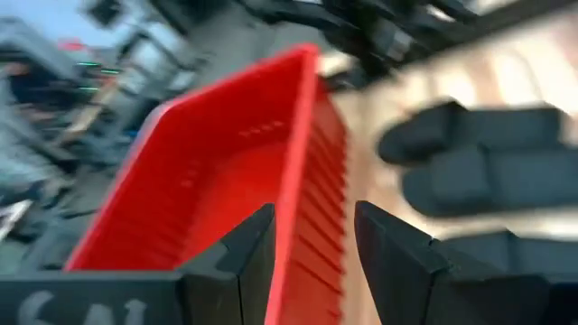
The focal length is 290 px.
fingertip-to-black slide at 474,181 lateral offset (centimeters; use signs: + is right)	23
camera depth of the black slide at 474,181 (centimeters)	37
